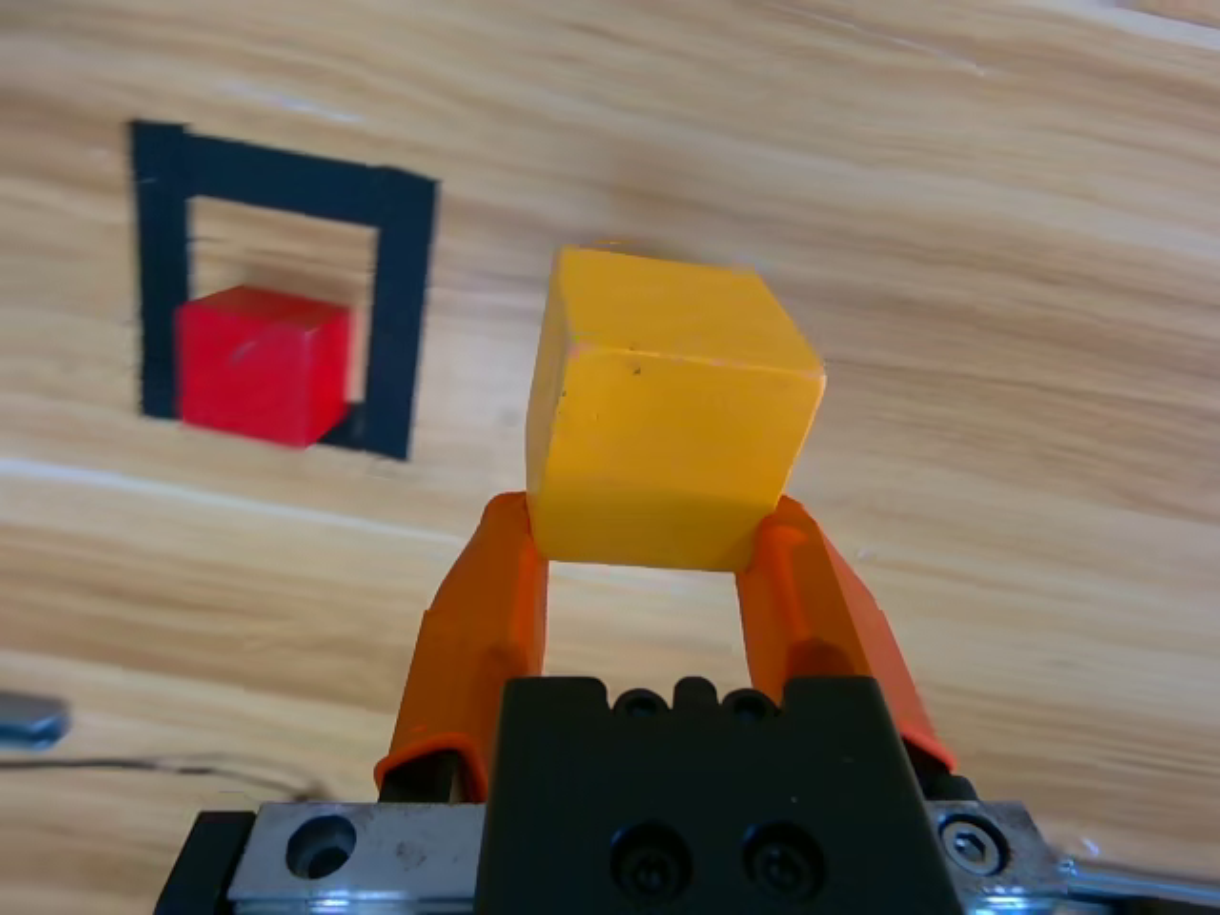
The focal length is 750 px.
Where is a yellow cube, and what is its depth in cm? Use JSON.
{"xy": [679, 386], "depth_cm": 10.5}
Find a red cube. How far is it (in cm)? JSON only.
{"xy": [260, 351], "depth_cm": 22.7}
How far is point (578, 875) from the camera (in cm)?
6.3
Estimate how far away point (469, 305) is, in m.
0.262
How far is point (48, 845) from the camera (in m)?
0.358
